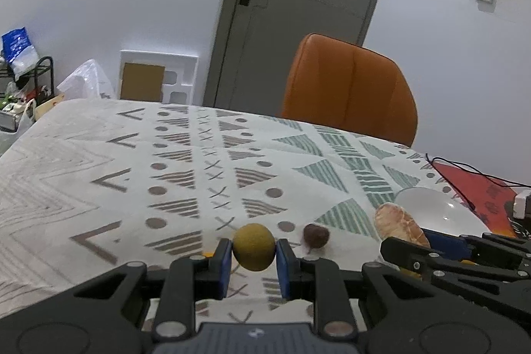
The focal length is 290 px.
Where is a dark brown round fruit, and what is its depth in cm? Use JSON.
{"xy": [316, 236], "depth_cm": 26.3}
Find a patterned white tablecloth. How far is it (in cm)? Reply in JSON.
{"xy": [104, 167], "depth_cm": 28.8}
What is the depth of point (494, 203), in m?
0.497
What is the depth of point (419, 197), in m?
0.334
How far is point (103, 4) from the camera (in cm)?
122.5
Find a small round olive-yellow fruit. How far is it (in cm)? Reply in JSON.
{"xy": [254, 247], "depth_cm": 14.1}
